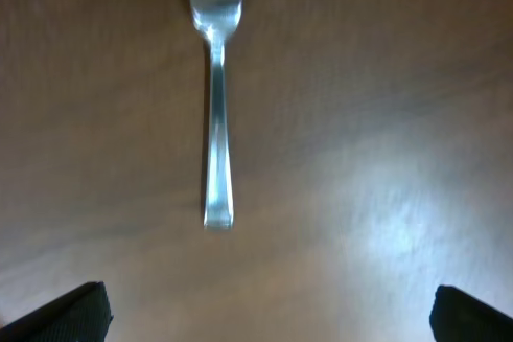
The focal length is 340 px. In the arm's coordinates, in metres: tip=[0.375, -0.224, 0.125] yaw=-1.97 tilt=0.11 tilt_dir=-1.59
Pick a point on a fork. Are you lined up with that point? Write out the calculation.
Fork: at (213, 17)
Spot straight below the gripper: (246, 153)
Offset right in the image ≈ -0.017 m
Offset up in the image ≈ 0.080 m
Image right, in the arm's axes = (cos(yaw), sin(yaw)) = (cos(-1.97), sin(-1.97)) = (-0.389, -0.921)
Image up, in the arm's axes = (-sin(yaw), cos(yaw)) = (0.921, -0.389)
Move = offset right × image right + offset up × image up = -0.017 × (-0.389, -0.921) + 0.080 × (0.921, -0.389) = (0.080, -0.015) m
Goal = tip + move = (0.375, -0.224) + (0.080, -0.015) = (0.455, -0.239) m
Length of the move = √(0.080² + (-0.015)²) = 0.081 m
Lined up (within 0.02 m)? 0.081 ≥ 0.02, so no
